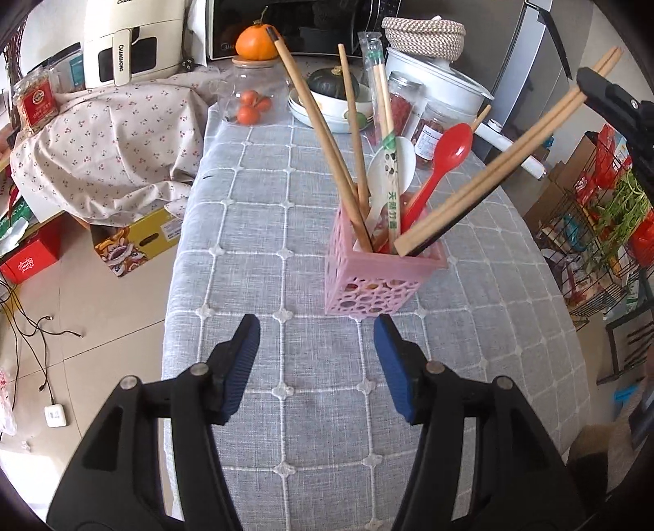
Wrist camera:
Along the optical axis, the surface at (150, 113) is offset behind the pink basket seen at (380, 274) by 17.2 cm.
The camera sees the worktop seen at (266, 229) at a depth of 27.8 cm.
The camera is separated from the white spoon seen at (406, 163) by 17.3 cm.
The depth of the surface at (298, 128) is 41.7 cm.
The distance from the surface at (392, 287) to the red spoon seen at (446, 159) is 11.3 cm.
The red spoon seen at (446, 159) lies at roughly 17.1 cm from the camera.
